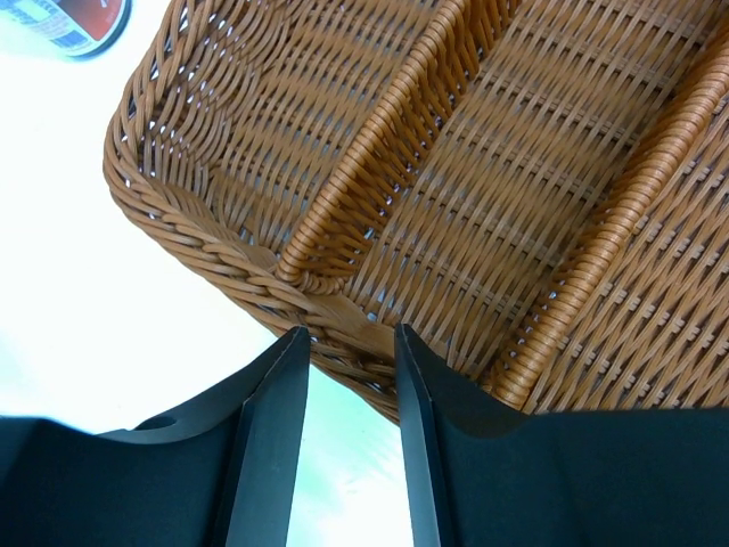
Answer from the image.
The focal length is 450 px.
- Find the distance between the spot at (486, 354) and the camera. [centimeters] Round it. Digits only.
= 19
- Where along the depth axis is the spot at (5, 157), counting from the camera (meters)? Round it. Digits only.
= 0.28
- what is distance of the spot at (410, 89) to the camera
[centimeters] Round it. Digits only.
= 16
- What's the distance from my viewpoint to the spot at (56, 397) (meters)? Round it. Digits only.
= 0.26
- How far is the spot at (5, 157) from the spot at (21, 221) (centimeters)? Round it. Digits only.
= 4
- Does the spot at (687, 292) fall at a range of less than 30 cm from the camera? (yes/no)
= yes
